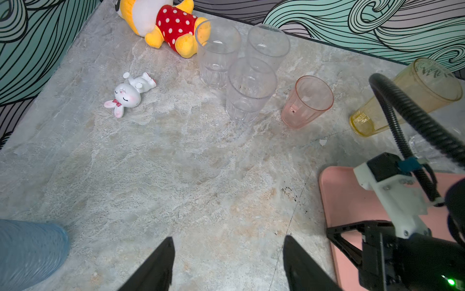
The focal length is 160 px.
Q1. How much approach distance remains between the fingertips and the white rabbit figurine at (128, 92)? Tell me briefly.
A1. Close to 0.238 m.

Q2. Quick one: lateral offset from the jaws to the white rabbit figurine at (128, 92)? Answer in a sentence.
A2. I'd say 0.173 m to the left.

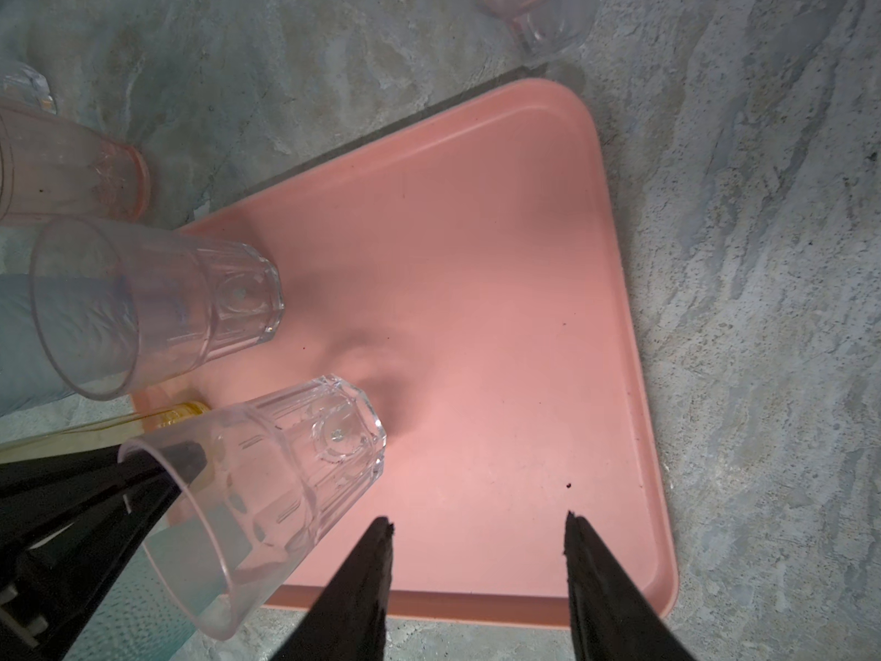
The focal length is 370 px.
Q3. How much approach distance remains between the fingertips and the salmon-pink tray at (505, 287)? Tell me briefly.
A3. Close to 0.127 m.

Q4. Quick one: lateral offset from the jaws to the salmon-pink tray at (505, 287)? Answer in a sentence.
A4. I'd say 0.018 m to the right.

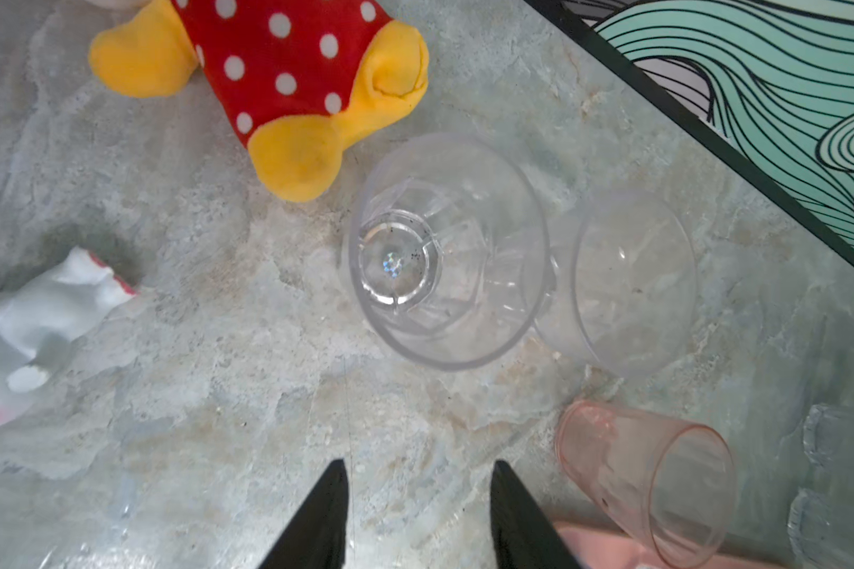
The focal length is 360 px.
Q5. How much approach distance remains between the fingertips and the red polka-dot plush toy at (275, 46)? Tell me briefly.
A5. Close to 0.104 m.

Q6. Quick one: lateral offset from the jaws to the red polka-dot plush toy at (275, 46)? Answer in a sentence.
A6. I'd say 0.055 m to the left.

